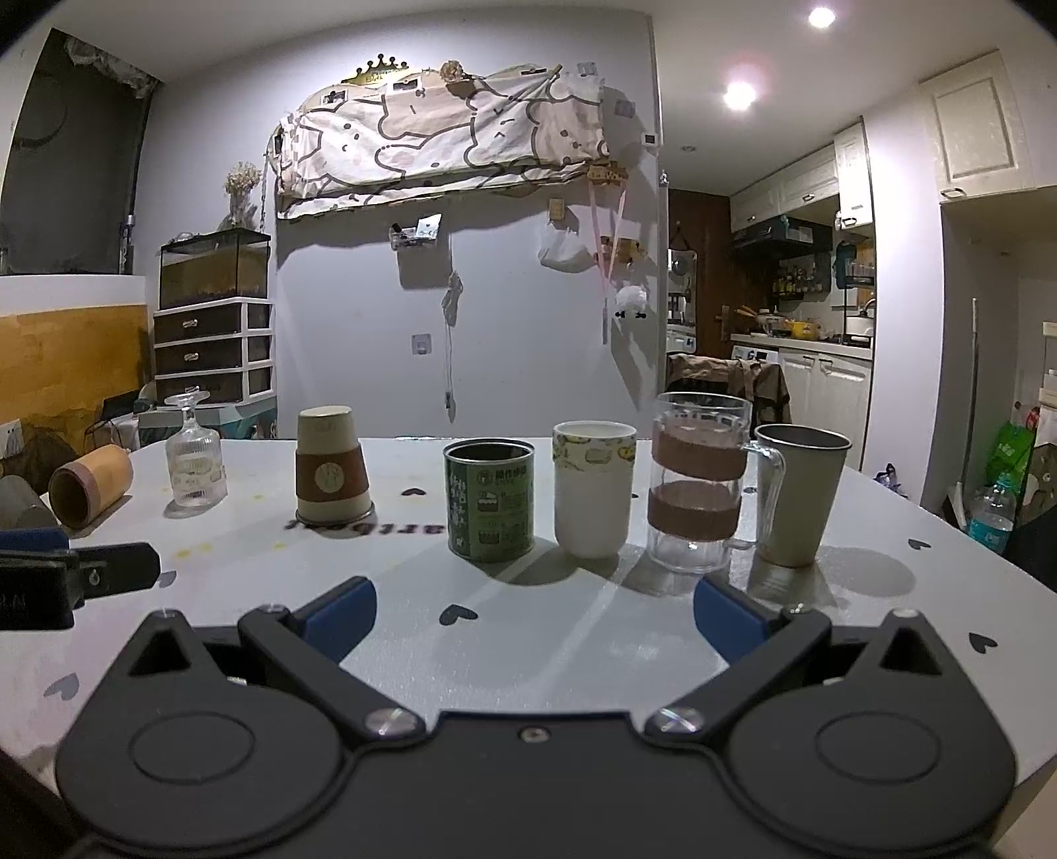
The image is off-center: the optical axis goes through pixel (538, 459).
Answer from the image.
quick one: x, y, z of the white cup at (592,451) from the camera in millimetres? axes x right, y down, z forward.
38, -5, 344
